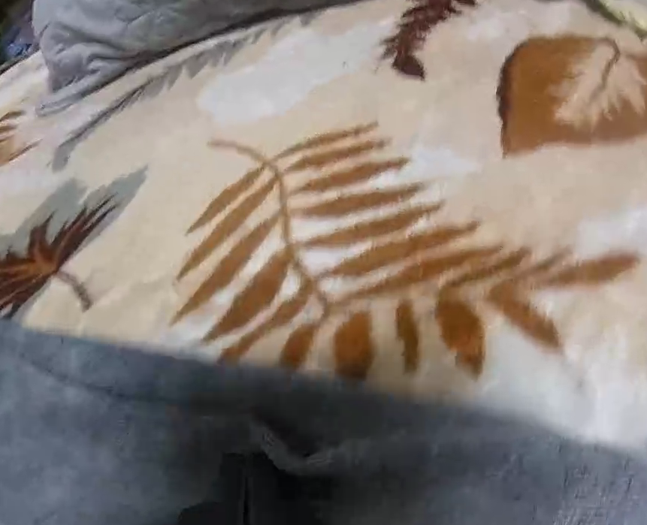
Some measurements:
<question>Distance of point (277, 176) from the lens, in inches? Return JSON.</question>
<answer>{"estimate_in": 8.0}</answer>
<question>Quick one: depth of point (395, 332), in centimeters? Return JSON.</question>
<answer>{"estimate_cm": 11.9}</answer>
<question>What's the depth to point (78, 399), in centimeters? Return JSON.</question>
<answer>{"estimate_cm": 12.2}</answer>
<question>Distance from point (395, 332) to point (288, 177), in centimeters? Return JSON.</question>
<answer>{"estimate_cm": 10.4}</answer>
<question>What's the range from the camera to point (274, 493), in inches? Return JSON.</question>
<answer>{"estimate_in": 3.5}</answer>
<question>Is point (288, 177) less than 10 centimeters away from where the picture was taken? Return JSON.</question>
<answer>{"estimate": false}</answer>
